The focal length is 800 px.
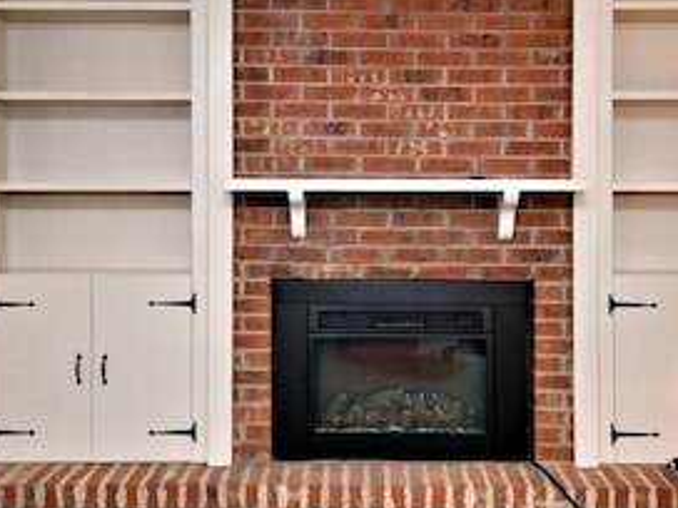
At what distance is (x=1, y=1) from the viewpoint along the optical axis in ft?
10.2

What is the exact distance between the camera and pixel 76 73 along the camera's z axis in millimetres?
3234

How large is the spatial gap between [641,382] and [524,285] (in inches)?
21.8

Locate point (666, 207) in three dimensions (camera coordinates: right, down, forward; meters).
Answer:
(1.32, -0.19, 3.11)

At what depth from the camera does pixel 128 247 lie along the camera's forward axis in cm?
329

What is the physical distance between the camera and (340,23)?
9.82 ft

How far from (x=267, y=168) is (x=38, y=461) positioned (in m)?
1.37

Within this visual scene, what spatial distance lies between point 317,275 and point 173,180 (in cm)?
66

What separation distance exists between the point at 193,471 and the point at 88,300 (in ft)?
2.41

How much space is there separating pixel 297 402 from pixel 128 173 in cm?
113

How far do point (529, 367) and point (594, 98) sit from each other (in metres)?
1.03

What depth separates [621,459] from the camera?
115 inches

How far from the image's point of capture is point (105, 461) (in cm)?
308

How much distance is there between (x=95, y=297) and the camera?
3.05 m

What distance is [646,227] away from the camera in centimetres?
312

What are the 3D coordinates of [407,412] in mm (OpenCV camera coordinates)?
(270, 602, 3100)

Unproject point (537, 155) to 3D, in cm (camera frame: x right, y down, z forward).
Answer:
(75, -38, 297)

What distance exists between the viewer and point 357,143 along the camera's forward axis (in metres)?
3.02
